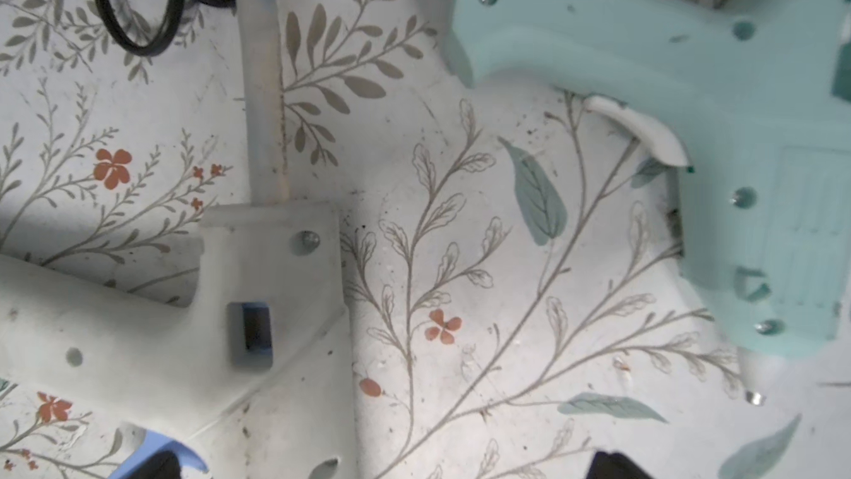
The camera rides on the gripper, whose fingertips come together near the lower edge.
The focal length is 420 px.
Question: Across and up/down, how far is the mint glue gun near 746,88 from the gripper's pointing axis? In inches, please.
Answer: Right 3.5 in / up 2.8 in.

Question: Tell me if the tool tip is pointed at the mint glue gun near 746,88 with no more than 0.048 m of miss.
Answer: no

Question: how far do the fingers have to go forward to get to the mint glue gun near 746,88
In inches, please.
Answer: Approx. 2.0 in.

